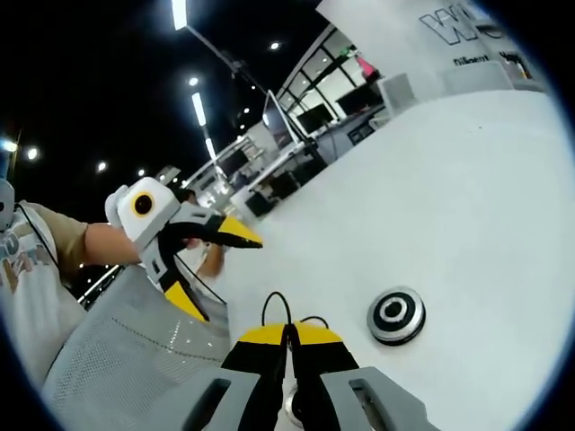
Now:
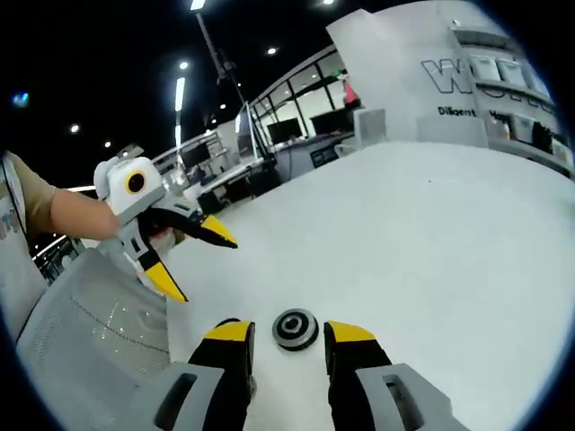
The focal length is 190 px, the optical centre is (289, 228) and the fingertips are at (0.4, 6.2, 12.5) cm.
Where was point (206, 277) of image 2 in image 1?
[265, 278]
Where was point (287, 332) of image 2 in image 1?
[389, 322]
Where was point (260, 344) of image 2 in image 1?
[350, 342]
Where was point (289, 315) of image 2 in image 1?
[388, 298]
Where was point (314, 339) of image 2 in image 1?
[421, 326]
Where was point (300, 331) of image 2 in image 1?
[405, 319]
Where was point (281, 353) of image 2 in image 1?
[379, 350]
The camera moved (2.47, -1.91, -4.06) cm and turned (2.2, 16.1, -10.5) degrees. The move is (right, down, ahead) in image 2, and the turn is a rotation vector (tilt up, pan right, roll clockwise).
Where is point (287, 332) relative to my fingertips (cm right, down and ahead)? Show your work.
Same point in image 1: (389, 322)
Lens distortion: too large to triangulate
Depth by eye ≈ 15.5 cm
Right of the camera ≈ -0.2 cm
Down from the camera ≈ 9.5 cm
Offset = (right, down, depth) - fingertips = (-0.2, 9.5, 15.5) - (0.4, 6.2, 12.5) = (-0.6, 3.3, 3.0) cm
Would closing now pinch that exact spot? no
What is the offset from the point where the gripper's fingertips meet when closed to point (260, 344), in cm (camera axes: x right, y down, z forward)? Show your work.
Same point in image 1: (350, 342)
Lens distortion: too large to triangulate
Depth by eye ≈ 17.0 cm
Right of the camera ≈ -3.0 cm
Down from the camera ≈ 12.1 cm
Offset = (right, down, depth) - fingertips = (-3.0, 12.1, 17.0) - (0.4, 6.2, 12.5) = (-3.4, 5.9, 4.5) cm
Would closing now pinch that exact spot? no
